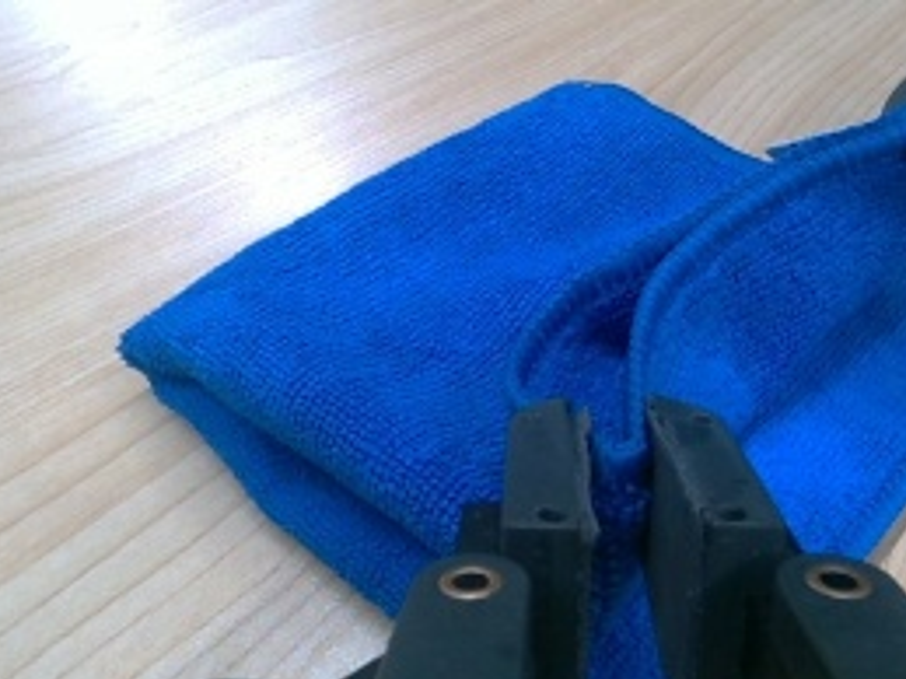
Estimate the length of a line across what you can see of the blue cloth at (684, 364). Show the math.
Real size ≈ 13.8 cm
Edges: (424, 155), (884, 526)
Size in pixels = sqrt((884 - 424)^2 + (526 - 155)^2) = 591 px
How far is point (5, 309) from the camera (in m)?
0.18
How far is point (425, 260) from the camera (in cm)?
17.4
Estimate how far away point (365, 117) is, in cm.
24.2
